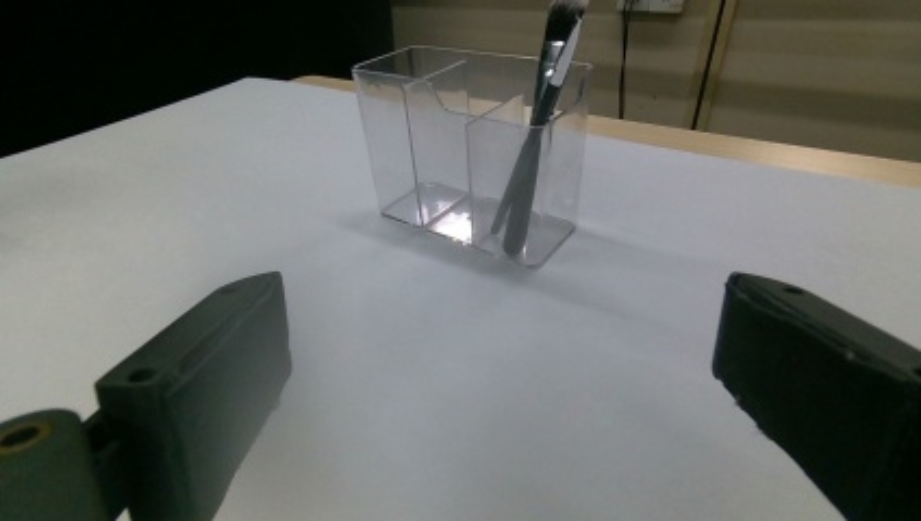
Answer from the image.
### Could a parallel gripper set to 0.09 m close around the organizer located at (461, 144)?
No.

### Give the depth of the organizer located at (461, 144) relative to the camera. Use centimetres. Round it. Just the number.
25

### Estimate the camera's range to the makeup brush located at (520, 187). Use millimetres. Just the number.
243

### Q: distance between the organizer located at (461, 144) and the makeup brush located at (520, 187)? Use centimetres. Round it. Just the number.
4

